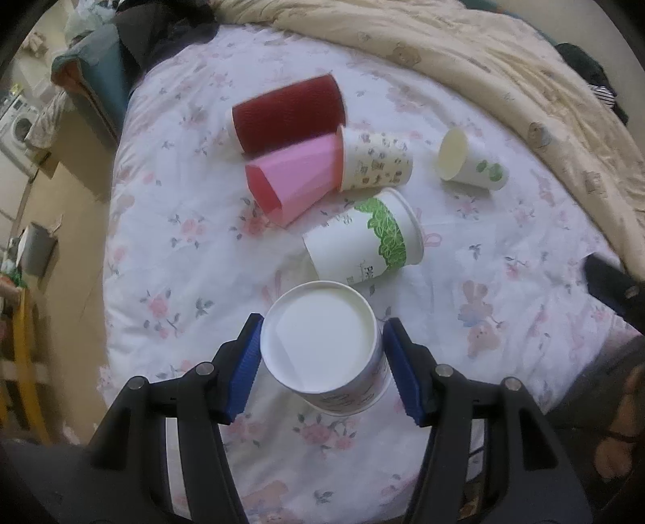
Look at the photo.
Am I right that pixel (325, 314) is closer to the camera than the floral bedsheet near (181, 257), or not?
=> Yep.
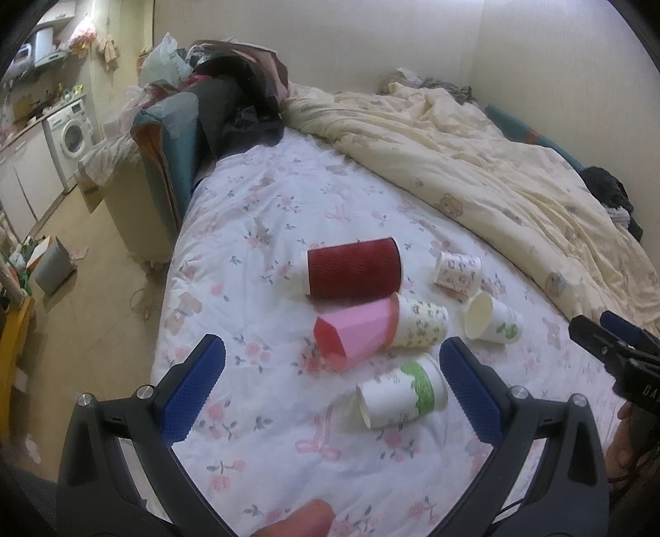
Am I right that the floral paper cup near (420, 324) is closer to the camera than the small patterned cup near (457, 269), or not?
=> Yep.
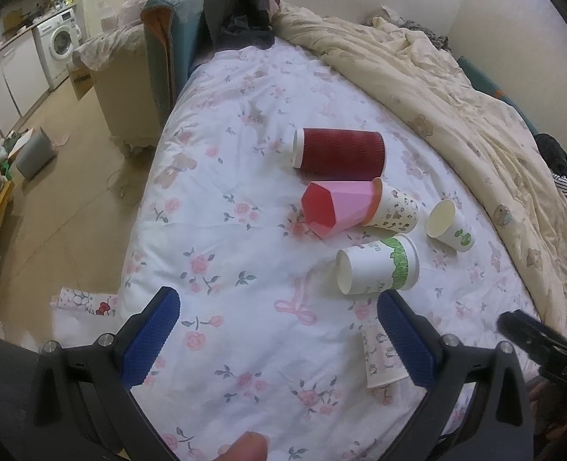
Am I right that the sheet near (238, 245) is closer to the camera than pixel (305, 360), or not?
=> Nope.
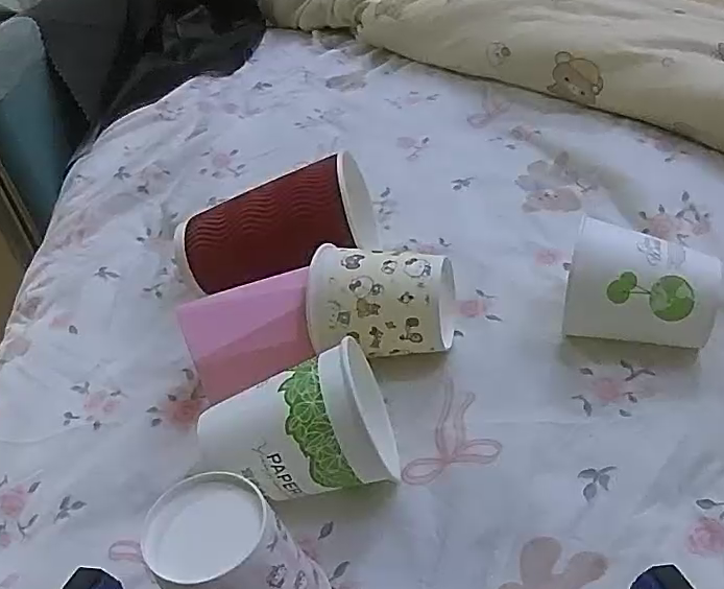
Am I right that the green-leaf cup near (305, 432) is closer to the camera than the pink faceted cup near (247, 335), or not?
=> Yep.
